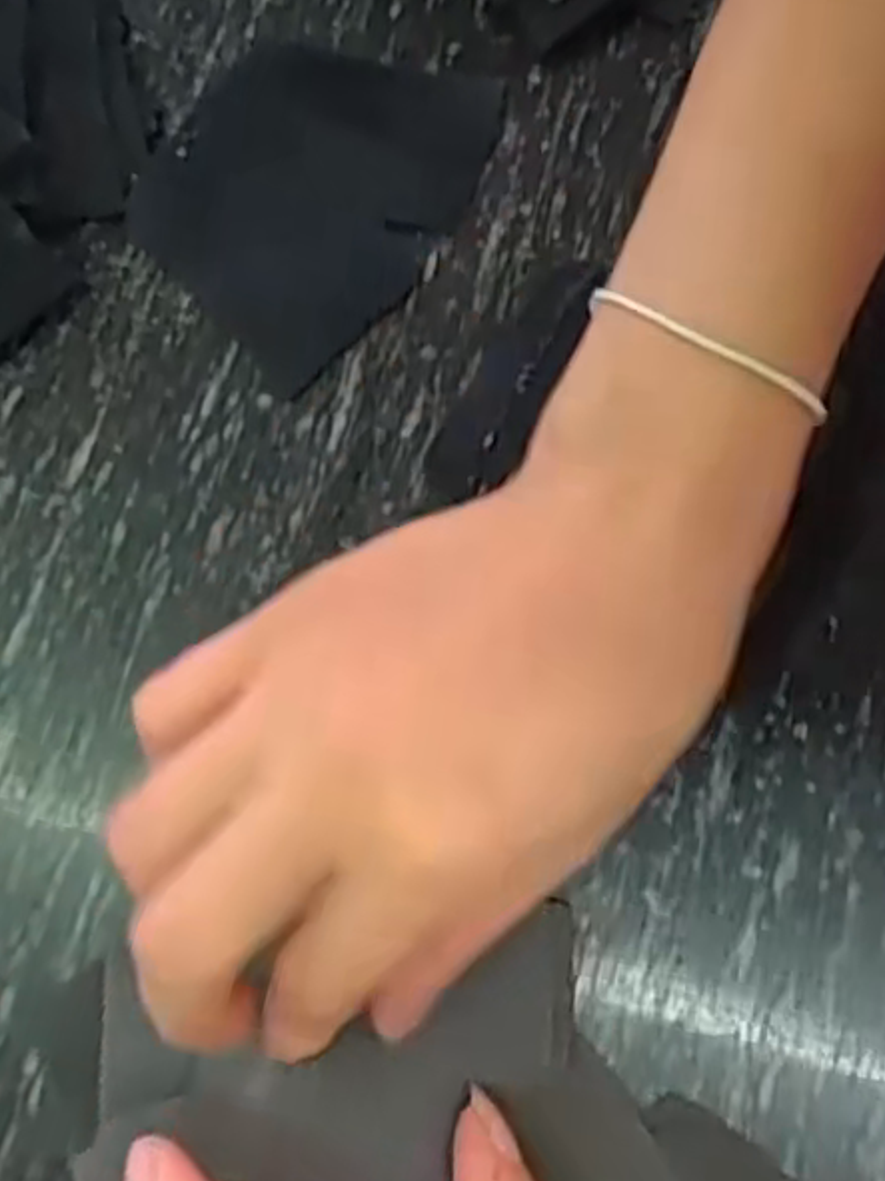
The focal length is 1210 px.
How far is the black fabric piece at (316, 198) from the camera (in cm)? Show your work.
Opposite edges: (238, 342), (497, 82)
Physical span: about 9.9 cm
Apparent span = sqrt((497 - 238)^2 + (342 - 82)^2) = 367 px
Depth = focal length * physical span / apparent span = 1210 * 9.9 / 367 = 32.6 cm
